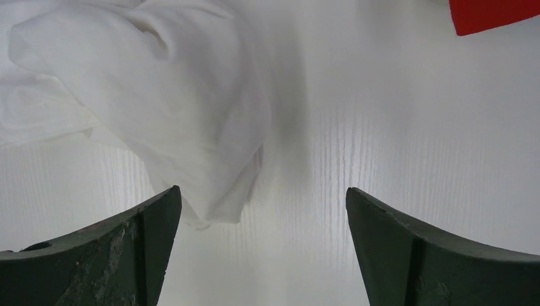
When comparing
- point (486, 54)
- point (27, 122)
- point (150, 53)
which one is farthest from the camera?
point (27, 122)

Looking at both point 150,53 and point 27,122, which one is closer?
point 150,53

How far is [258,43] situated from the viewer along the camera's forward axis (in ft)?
0.811

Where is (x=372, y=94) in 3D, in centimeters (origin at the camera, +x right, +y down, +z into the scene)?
(9.2, -5.5, 24.8)

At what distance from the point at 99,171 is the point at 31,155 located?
0.232 ft

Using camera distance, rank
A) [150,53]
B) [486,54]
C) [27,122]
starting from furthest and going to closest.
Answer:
[27,122] > [486,54] > [150,53]

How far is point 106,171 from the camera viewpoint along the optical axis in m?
0.267

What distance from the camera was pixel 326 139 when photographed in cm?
25.4

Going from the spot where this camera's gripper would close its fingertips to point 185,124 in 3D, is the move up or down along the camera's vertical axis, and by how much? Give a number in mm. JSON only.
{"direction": "up", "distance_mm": 41}

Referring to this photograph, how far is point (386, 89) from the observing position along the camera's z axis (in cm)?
24.7

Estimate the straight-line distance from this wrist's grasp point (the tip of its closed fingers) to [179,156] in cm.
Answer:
8.4

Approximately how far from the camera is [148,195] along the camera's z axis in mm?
268

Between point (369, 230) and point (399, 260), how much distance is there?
1.00 inches

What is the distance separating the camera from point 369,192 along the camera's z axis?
0.258 m

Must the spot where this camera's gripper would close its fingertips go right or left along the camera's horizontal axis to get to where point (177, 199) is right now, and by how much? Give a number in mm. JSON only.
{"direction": "left", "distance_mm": 44}

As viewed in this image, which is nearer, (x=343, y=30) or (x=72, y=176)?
(x=343, y=30)

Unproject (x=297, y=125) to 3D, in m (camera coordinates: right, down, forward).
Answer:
(0.025, -0.027, 0.254)

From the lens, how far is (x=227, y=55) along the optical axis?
0.190 m

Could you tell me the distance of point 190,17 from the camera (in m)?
0.187

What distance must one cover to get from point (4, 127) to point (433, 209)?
419mm

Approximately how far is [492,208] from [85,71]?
0.357 metres

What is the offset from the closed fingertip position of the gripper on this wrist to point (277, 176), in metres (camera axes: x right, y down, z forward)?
(0.011, 0.000, 0.111)

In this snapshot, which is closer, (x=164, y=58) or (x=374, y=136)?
(x=164, y=58)

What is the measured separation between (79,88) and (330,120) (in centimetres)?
19.9

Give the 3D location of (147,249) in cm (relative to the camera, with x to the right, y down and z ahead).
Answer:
(-4.8, 3.7, 10.6)

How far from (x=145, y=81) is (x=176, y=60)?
0.025 m

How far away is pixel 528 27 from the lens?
235 millimetres
